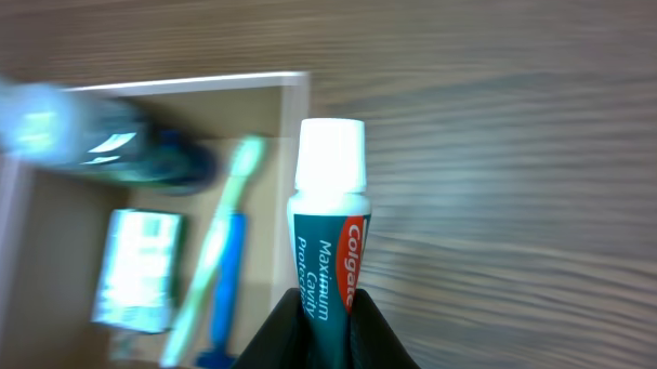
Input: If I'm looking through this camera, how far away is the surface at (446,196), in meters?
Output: 0.245 meters
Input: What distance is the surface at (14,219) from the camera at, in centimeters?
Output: 20.8 centimeters
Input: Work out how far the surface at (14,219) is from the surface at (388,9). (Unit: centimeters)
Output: 29.7 centimeters
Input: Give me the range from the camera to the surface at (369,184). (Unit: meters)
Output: 0.259 meters
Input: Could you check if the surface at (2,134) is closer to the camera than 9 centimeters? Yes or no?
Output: no
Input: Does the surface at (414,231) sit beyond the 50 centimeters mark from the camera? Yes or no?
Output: no
